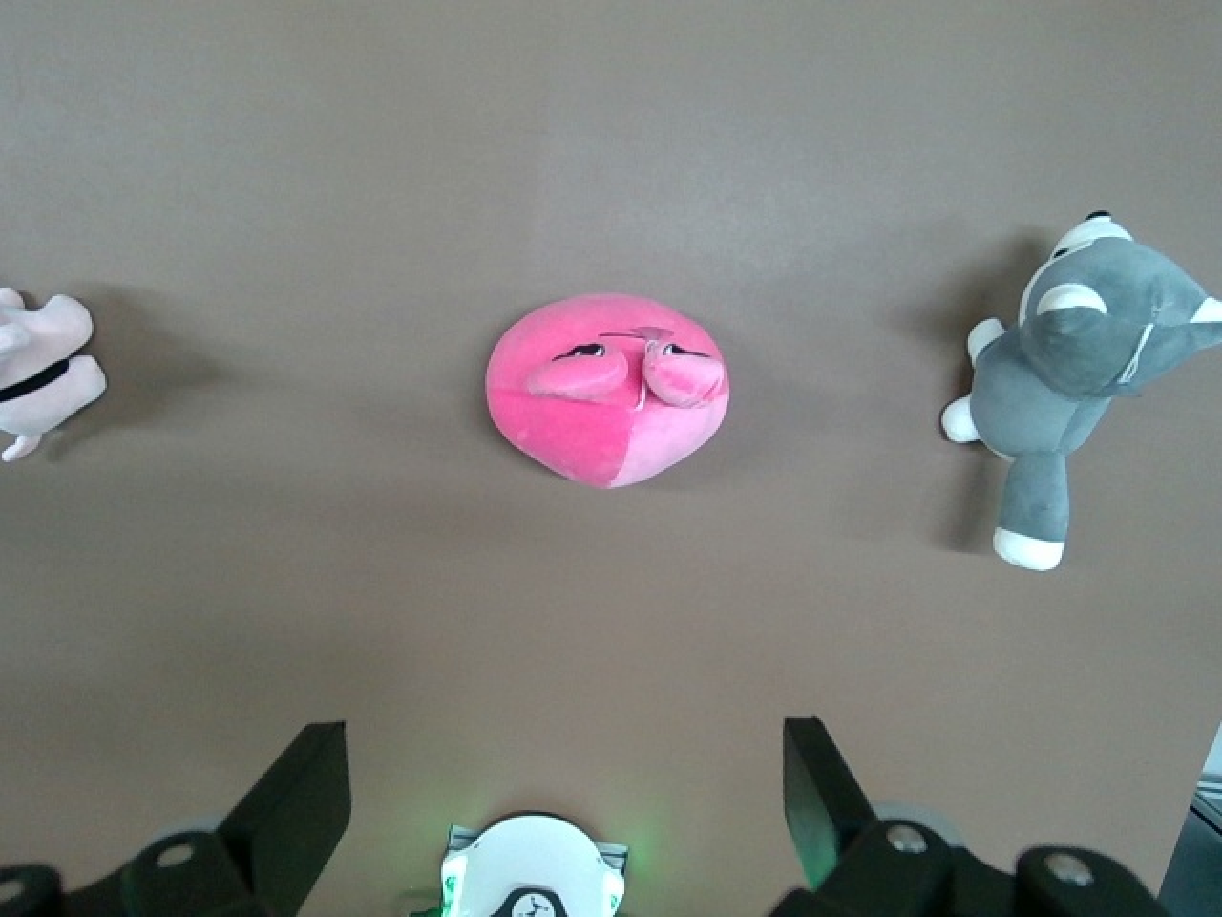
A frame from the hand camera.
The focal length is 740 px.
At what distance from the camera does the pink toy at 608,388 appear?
48.1 cm
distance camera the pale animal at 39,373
59.0 cm
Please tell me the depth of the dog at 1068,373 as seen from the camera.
54.1 cm
